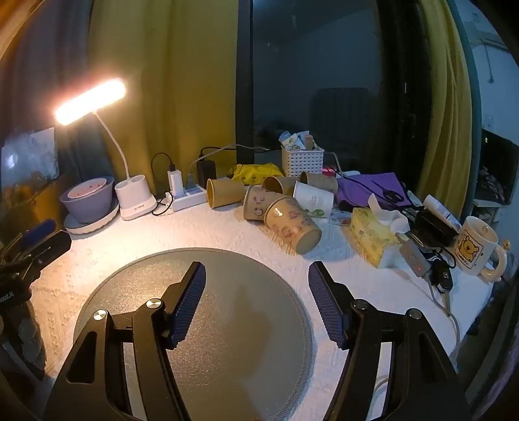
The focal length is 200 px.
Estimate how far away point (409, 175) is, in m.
0.794
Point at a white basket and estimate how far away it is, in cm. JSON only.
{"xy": [296, 161], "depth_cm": 48.1}
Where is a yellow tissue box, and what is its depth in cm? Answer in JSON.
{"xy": [377, 244], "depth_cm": 26.4}
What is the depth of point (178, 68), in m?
0.349
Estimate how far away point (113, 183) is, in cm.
40.4
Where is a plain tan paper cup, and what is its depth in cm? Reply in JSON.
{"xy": [224, 192], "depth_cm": 44.0}
